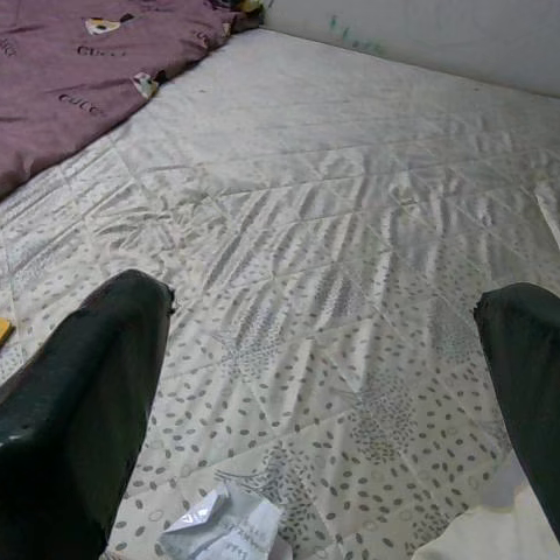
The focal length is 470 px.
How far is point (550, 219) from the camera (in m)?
0.826
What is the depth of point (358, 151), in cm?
90.7
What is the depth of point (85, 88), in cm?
89.7
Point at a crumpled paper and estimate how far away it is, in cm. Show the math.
Pixel: (223, 527)
Endpoints: (176, 520), (279, 520)
Size in pixels = 279 - 176 = 103 px
Real size ≈ 8.3 cm
Depth = focal length · real size / size in pixels = 470 · 8.3 / 103 = 37.9 cm
